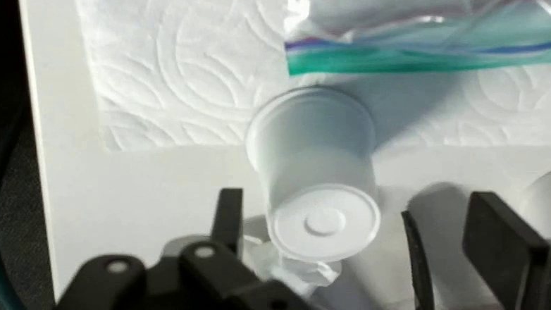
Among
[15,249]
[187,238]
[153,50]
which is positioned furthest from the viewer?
[15,249]

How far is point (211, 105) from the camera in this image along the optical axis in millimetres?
199

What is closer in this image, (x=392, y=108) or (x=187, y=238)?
(x=392, y=108)

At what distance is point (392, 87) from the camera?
197 mm

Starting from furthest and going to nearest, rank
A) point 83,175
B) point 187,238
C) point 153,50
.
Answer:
point 187,238, point 83,175, point 153,50

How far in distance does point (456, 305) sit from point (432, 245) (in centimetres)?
5.3

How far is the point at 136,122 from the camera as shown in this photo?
202 millimetres

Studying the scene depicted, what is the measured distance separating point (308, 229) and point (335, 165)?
0.03 meters

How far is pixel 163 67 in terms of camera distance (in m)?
0.19

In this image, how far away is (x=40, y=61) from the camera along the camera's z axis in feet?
0.62

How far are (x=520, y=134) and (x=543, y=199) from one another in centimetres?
3.0

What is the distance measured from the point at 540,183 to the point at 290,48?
4.97 inches

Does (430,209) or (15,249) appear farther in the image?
(15,249)

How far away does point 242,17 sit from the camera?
0.18 meters

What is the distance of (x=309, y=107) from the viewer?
0.19 metres

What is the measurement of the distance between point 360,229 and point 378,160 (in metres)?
0.05

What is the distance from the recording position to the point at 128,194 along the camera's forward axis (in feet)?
0.73

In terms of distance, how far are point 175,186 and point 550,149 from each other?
158 mm

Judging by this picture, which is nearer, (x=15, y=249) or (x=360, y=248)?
(x=360, y=248)

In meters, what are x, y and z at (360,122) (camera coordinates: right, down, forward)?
(0.032, -0.012, 0.196)

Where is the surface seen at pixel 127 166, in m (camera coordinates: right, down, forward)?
(-0.062, 0.005, 0.214)

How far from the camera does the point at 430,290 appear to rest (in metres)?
0.24

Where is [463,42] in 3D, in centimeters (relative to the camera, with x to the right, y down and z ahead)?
(6.2, -3.7, 17.4)
